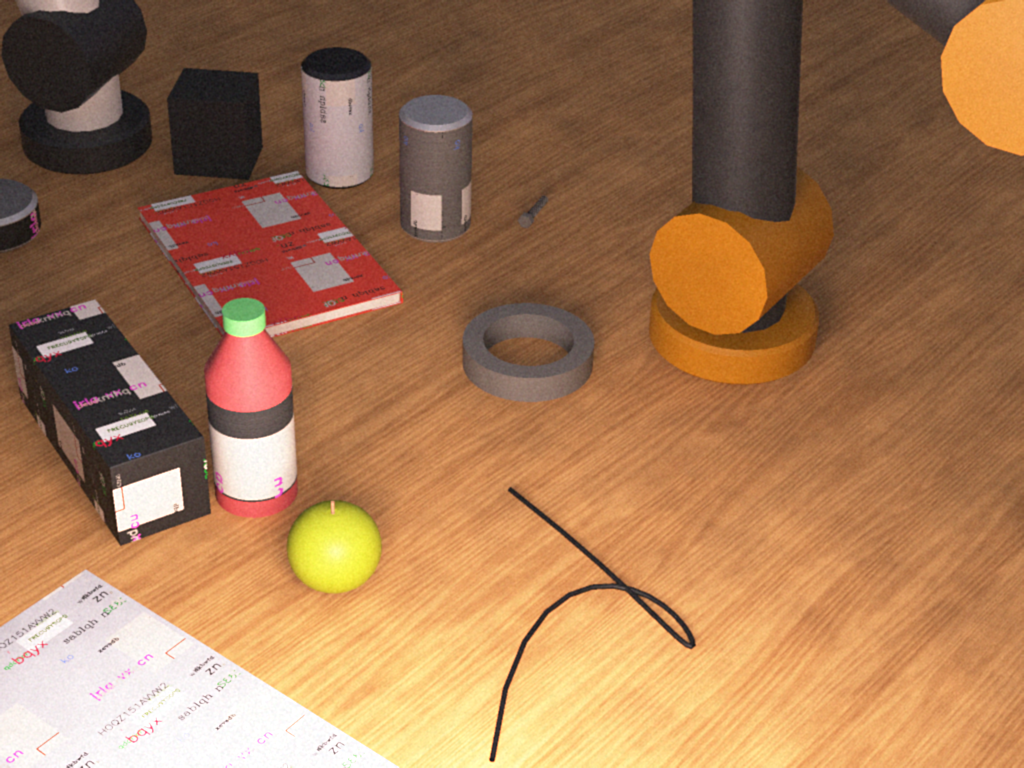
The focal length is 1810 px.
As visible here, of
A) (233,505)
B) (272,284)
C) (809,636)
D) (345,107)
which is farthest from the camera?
(345,107)

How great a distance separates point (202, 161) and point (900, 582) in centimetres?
81.1

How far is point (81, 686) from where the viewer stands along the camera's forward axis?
1207 mm

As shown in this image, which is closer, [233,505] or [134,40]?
[233,505]

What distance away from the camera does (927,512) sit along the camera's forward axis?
1.38 meters

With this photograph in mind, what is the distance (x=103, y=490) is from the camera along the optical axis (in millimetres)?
1314

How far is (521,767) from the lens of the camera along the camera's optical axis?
1.16 meters

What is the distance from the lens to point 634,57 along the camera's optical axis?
78.71 inches

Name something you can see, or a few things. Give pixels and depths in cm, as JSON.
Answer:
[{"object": "box", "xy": [215, 123], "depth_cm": 172.4}]

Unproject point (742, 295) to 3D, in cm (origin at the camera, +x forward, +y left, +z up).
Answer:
(145.4, -18.5, 7.1)

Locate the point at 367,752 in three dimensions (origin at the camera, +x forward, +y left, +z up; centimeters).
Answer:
(116.7, 9.3, -23.8)

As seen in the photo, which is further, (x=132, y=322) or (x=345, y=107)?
(x=345, y=107)

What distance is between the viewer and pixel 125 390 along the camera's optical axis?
1.35 meters

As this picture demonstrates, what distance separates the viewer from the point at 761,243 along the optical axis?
4.704 ft

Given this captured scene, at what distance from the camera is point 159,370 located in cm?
150.0

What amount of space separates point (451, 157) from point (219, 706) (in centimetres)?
61.1

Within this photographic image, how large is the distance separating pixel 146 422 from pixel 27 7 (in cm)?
56.2

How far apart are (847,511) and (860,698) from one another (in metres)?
0.20
